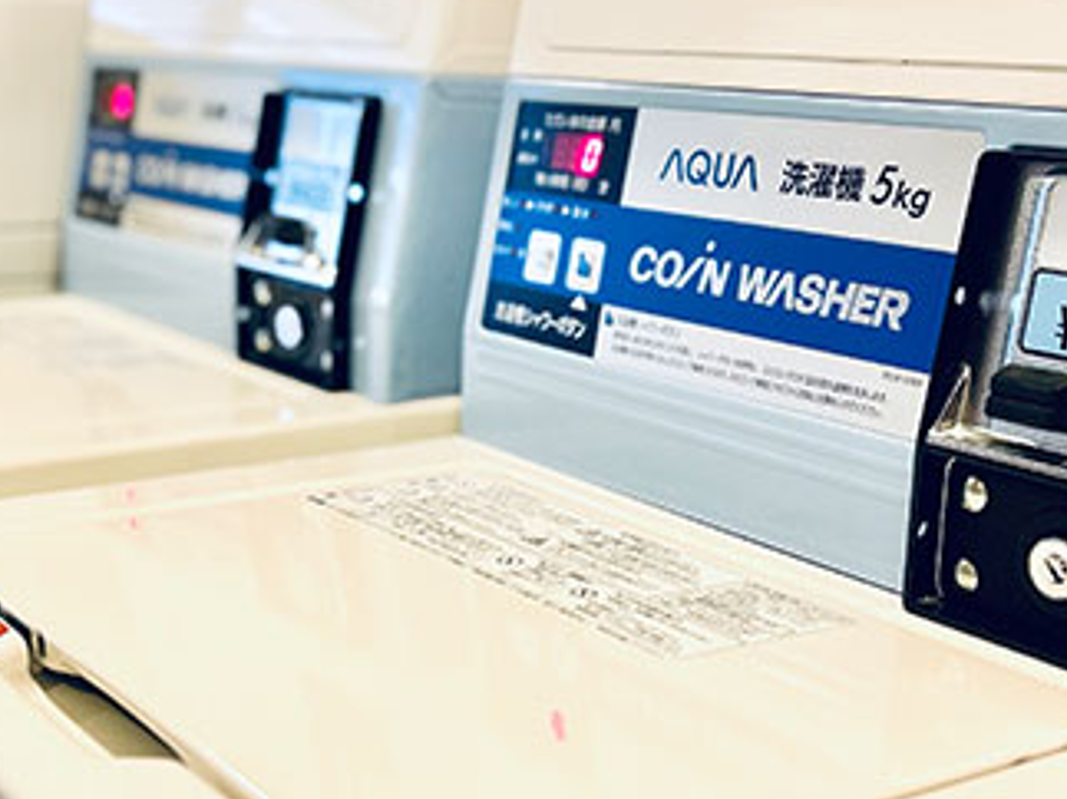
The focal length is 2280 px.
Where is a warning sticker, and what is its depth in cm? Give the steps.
Pixel: (583, 562)
Edges: (312, 496), (840, 622)
Size in pixels = √((840 - 312)² + (622 - 496)²) = 543 px
True size ≈ 19.8 cm
Distance = focal length · true size / size in pixels = 2280 · 19.8 / 543 = 83.1 cm
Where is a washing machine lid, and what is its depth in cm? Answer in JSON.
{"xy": [510, 675], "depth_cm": 71.5}
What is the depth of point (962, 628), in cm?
78.0
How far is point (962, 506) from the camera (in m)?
0.78
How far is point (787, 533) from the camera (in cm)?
85.4
